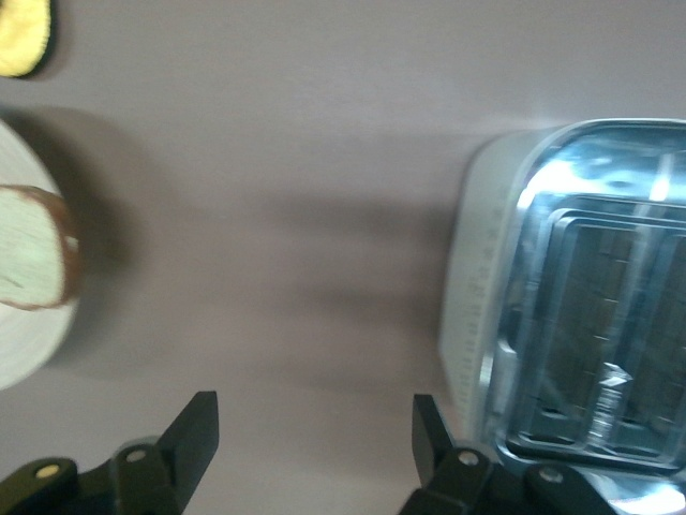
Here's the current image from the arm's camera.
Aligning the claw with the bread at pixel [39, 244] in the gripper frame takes 29.4cm to the left and 4.6cm up.
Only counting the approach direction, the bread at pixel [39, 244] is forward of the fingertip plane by 25.8cm.
